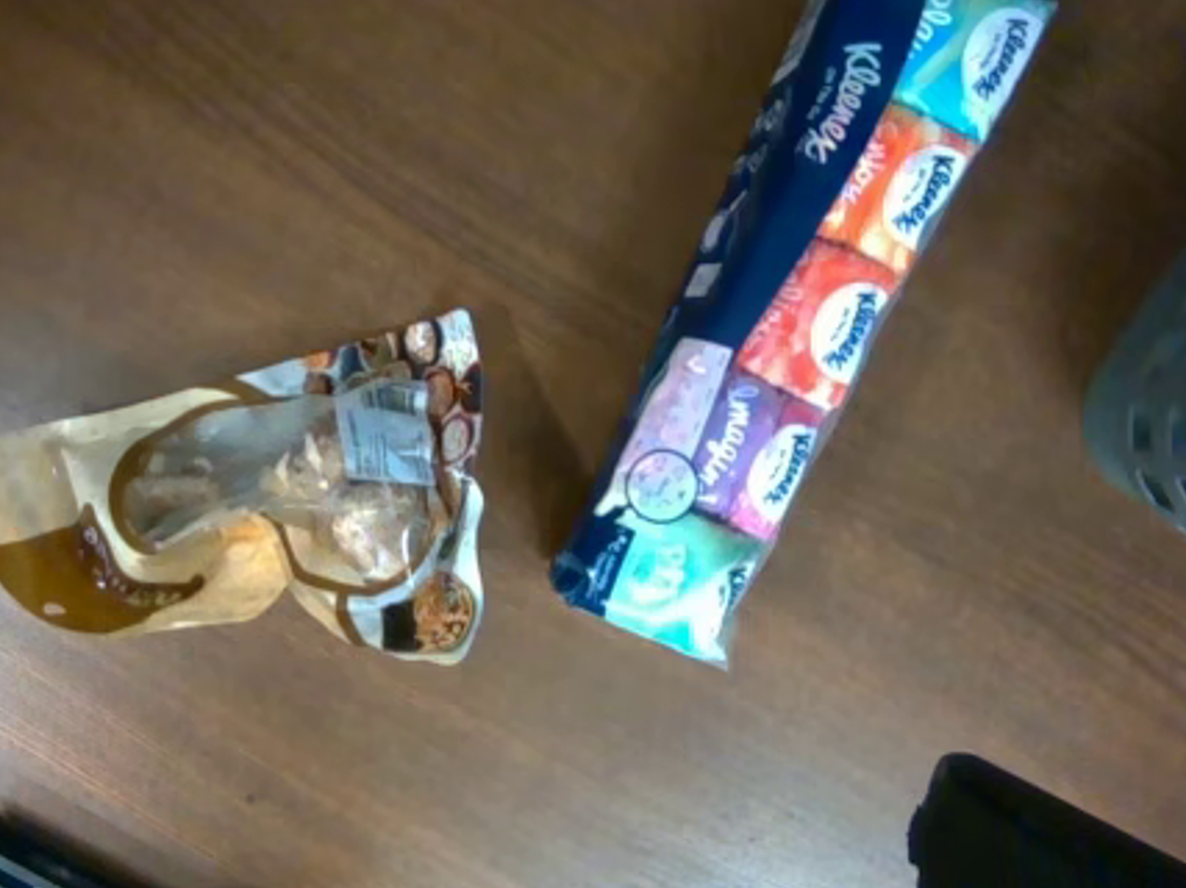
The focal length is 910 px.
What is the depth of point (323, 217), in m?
0.376
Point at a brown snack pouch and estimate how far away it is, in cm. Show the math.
Pixel: (273, 481)
Edges: (21, 604), (473, 481)
Size in the image = sqrt((473 - 21)**2 + (604 - 481)**2) = 468 px
True size ~ 17.7 cm
Distance from the camera = focal length * true size / size in the image = 910 * 17.7 / 468 = 34.4 cm
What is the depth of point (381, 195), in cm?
37.5
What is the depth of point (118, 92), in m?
0.370
